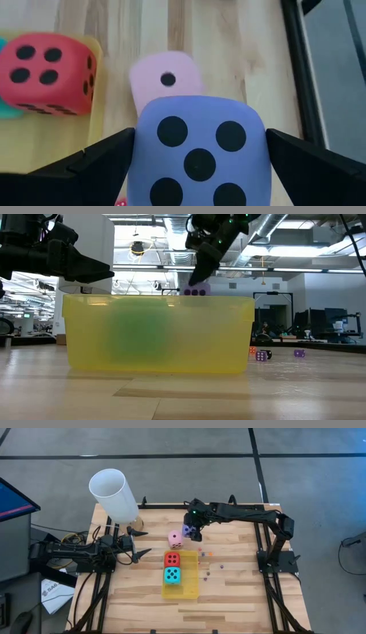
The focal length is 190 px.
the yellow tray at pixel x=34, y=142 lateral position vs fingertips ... Left 20.7 centimetres
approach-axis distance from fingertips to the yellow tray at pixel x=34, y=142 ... 11.2 centimetres
